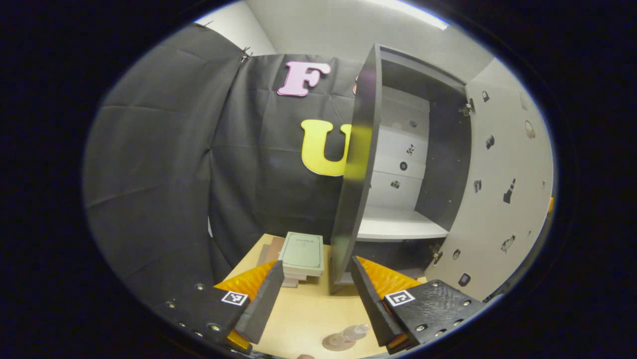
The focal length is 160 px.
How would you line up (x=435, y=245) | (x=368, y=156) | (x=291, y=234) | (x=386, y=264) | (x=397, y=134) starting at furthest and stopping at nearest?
(x=291, y=234) > (x=397, y=134) > (x=386, y=264) > (x=435, y=245) > (x=368, y=156)

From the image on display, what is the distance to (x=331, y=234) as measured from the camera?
86.2 centimetres

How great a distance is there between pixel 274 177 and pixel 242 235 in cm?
44.7

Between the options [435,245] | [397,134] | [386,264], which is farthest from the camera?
[397,134]

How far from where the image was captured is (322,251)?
61.2 cm

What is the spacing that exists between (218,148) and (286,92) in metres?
0.525

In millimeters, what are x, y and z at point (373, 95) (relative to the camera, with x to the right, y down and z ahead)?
(135, -240, 320)

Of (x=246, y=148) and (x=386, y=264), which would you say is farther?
(x=246, y=148)

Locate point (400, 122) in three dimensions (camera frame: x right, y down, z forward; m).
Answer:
(0.368, -0.301, 0.595)

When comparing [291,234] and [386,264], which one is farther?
[291,234]

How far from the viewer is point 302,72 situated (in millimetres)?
756

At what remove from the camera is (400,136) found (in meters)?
0.605

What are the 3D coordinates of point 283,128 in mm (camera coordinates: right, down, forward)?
(-186, -324, 784)

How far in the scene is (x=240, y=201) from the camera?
81.0 centimetres

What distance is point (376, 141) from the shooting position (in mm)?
324

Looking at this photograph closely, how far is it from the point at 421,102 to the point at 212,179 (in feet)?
3.866

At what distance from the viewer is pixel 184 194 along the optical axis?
55.6cm

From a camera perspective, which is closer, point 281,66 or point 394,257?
point 394,257

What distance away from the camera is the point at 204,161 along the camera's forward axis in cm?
66.7

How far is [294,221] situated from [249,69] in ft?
3.728

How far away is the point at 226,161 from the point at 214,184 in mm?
162

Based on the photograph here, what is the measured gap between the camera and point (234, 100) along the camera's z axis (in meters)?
0.707

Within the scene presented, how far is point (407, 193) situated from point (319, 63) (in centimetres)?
101.2
